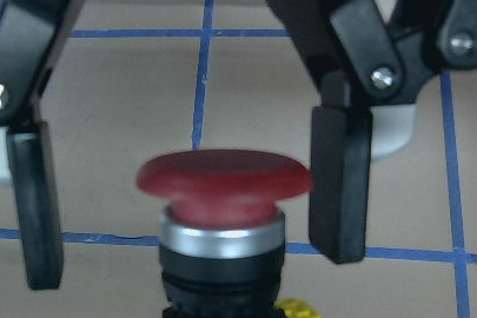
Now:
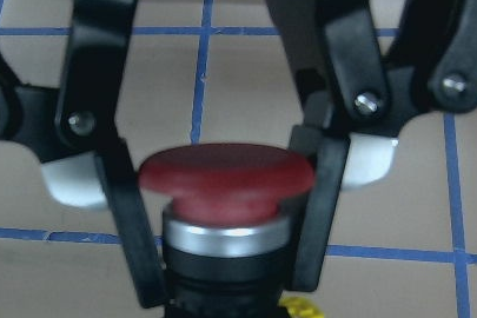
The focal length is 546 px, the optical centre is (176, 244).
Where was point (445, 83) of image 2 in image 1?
moved
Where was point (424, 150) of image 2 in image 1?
[424, 150]
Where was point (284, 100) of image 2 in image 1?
[285, 102]
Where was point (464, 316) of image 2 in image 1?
[464, 315]
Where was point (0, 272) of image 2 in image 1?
[4, 273]
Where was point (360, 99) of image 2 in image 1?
moved
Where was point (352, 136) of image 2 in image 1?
moved
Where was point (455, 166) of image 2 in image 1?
[454, 166]
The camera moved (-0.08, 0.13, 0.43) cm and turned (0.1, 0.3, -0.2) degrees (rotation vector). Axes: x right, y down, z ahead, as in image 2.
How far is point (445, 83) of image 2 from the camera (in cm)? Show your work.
Match in image 1: it moved, so can't triangulate
Depth: about 11.6 cm
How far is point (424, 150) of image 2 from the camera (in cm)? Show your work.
Match in image 1: (424, 150)
Lens distortion: small
With the camera's turn undone = (424, 150) rotated by (-0.1, -0.3, 0.2) degrees = (421, 152)
Shift in x = 421 - 424 = -3 px, too small to triangulate
Depth: about 50.8 cm
